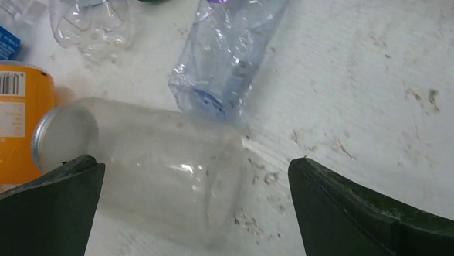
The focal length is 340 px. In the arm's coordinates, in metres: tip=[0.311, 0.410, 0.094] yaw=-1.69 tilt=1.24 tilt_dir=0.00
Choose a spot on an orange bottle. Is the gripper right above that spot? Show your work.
Orange bottle: pixel (9, 91)
Spot straight below the gripper: (233, 186)
Gap right in the image ≈ -0.155 m
Gap up in the image ≈ 0.070 m
Image right, in the arm's axes = (cos(yaw), sin(yaw)) = (cos(-1.69), sin(-1.69)) = (-0.119, -0.993)
Image up, in the arm's axes = (-sin(yaw), cos(yaw)) = (0.993, -0.119)
Move = gap right · image right + gap up · image up = -0.155 · (-0.119, -0.993) + 0.070 · (0.993, -0.119) = (0.088, 0.146) m
New position = tip + move = (0.311, 0.410) + (0.088, 0.146) = (0.399, 0.556) m
Distance to move = √(0.088² + 0.146²) = 0.170 m
Lined up (within 0.02 m)? 0.170 ≥ 0.02, so no
